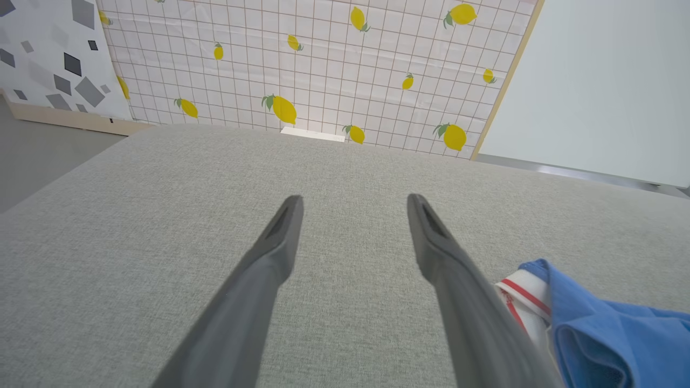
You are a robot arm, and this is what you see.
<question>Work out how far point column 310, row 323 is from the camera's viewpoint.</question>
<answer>Approx. 17.2 centimeters.</answer>
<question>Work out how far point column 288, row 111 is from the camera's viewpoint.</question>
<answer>Approx. 89.6 centimeters.</answer>
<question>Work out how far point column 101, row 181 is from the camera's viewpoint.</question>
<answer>Approx. 27.5 centimeters.</answer>
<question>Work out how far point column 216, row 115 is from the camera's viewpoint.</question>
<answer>Approx. 92.3 centimeters.</answer>
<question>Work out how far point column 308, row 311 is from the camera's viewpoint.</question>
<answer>Approx. 17.8 centimeters.</answer>
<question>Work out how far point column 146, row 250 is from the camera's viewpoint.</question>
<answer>Approx. 20.5 centimeters.</answer>
